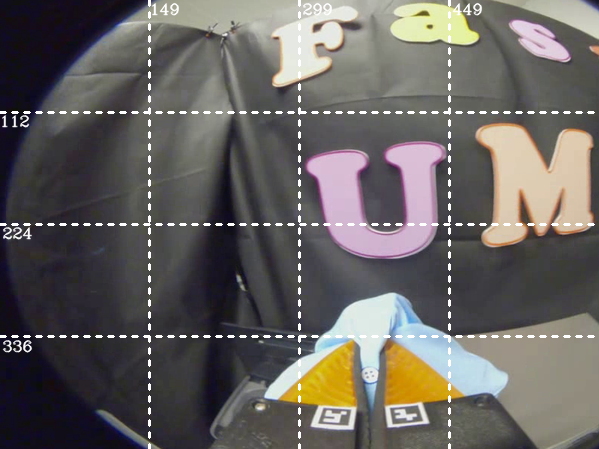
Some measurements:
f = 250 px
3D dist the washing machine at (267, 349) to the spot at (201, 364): 233 mm
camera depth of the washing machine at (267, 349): 450 mm
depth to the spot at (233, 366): 589 mm
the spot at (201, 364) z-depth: 506 mm
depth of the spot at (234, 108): 630 mm
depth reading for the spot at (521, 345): 340 mm
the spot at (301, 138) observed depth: 575 mm
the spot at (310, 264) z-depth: 654 mm
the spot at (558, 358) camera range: 230 mm
